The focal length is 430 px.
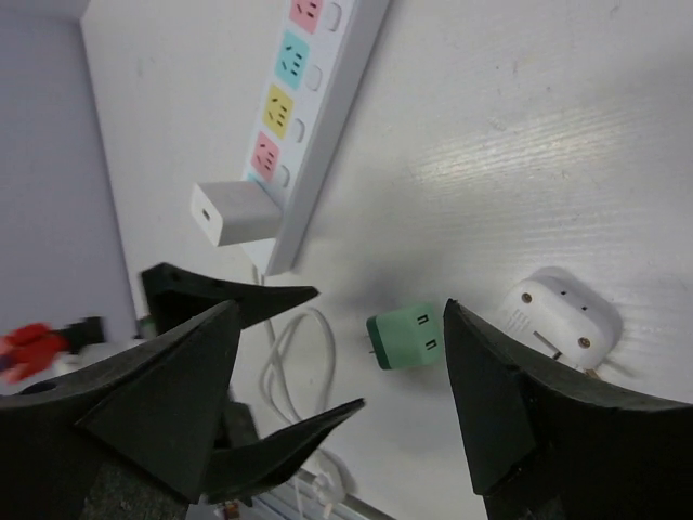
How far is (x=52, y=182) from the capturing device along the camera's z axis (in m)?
0.751

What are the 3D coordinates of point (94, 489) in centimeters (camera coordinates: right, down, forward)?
(-4.3, 3.8, 6.9)

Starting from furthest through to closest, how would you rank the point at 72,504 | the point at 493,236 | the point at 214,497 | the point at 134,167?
1. the point at 134,167
2. the point at 493,236
3. the point at 214,497
4. the point at 72,504

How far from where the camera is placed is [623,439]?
0.162ft

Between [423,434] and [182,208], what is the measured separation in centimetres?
44.2

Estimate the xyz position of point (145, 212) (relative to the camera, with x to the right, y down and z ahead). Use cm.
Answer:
(-34.6, -7.4, 69.8)

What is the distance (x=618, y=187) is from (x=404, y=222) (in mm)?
138

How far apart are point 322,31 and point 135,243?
24.14 inches

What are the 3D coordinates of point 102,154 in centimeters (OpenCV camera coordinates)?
(-48.4, -19.8, 80.7)

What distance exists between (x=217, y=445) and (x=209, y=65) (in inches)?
15.71

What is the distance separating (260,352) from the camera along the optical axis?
1.626 feet

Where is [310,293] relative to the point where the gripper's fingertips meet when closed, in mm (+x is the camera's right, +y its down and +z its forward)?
(-30, 9, 181)

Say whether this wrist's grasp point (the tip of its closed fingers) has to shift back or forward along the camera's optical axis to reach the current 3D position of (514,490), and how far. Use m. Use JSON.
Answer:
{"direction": "back", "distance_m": 0.067}

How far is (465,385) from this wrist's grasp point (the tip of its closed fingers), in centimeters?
5.0

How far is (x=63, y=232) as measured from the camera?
2.488 ft

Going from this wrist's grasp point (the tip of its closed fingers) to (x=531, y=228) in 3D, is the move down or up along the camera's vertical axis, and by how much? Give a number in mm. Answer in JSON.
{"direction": "up", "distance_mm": 35}

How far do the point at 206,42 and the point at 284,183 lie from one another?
0.236 metres

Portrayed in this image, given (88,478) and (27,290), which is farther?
(27,290)

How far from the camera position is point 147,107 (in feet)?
2.032

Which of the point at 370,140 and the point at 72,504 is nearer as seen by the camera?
the point at 72,504

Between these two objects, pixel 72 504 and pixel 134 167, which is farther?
pixel 134 167

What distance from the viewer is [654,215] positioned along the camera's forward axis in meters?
0.199

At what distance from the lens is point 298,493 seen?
481mm

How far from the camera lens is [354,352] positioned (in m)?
0.372

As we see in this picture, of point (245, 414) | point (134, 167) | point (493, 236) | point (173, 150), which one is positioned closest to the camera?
point (493, 236)

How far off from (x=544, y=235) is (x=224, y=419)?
222 millimetres

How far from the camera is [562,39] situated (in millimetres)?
214
